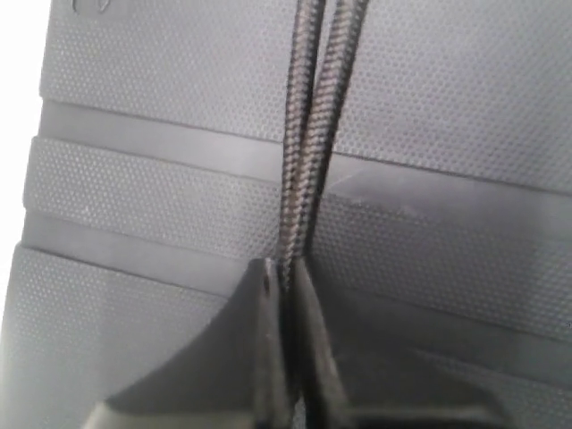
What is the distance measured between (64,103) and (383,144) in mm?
108

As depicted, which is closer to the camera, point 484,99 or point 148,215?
point 484,99

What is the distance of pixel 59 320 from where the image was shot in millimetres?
148

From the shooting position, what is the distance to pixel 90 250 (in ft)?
0.487

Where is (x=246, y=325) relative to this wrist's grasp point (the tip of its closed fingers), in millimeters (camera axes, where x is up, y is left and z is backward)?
(8, 9, 39)

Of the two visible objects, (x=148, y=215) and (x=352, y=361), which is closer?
(x=352, y=361)

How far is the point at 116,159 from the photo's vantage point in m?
0.146

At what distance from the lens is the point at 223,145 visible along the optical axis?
13.8cm

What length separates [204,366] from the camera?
6.6 centimetres

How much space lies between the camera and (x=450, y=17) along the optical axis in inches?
4.85

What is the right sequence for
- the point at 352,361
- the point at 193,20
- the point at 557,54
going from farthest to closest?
the point at 193,20
the point at 557,54
the point at 352,361

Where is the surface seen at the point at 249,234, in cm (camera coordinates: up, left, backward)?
(-1.3, 1.1, -13.6)

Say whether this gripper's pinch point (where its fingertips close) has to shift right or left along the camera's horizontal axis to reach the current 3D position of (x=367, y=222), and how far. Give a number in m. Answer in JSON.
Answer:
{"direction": "right", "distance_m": 0.023}

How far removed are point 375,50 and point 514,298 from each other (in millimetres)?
78

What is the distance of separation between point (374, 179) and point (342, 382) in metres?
0.076

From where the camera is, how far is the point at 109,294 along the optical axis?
0.145 meters

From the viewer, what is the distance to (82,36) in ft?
0.488

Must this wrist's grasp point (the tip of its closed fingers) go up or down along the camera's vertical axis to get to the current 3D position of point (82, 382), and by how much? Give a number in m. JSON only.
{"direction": "down", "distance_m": 0.030}

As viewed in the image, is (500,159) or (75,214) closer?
(500,159)

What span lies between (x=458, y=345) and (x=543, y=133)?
0.202 ft

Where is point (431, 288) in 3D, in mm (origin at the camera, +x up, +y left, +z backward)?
(-26, -41, -125)

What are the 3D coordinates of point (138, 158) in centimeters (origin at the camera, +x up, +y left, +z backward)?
(1.2, 4.8, -14.4)

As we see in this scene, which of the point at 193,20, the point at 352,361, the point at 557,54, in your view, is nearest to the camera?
the point at 352,361

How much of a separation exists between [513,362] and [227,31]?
12.5cm

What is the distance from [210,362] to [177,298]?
0.075 meters

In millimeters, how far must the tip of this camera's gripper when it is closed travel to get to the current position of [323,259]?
20

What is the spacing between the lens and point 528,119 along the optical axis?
0.119m
